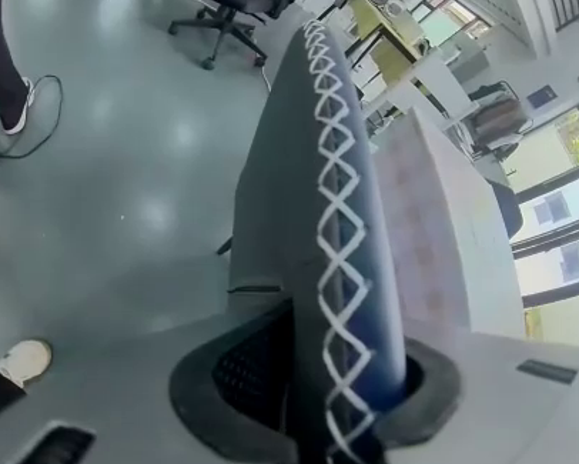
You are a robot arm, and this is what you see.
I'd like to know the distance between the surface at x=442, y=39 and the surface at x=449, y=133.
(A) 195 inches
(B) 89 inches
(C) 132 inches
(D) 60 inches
(C)

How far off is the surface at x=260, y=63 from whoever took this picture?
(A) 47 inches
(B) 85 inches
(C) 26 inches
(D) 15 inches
(A)

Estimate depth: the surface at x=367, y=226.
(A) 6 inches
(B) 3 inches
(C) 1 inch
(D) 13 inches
(B)

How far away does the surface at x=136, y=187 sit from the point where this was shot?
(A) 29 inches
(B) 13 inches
(A)

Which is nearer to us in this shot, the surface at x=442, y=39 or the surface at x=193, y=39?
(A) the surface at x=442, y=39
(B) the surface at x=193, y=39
(B)

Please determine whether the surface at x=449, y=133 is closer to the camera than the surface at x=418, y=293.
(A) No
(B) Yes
(A)

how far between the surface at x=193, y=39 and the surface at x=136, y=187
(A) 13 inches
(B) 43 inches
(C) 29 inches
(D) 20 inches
(B)

